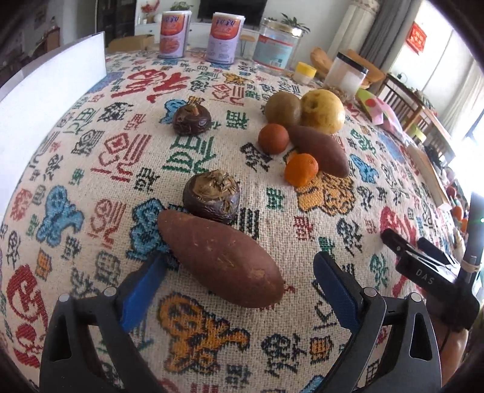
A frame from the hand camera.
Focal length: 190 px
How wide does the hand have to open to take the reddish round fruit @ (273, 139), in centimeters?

~3.0 cm

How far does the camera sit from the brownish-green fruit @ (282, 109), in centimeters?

~19.3 cm

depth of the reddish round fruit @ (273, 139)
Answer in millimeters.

~170 mm

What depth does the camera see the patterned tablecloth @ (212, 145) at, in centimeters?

~17.8 cm

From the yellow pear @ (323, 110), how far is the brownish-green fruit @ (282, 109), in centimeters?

~5.1 cm

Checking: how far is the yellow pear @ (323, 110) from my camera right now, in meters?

~0.190 m

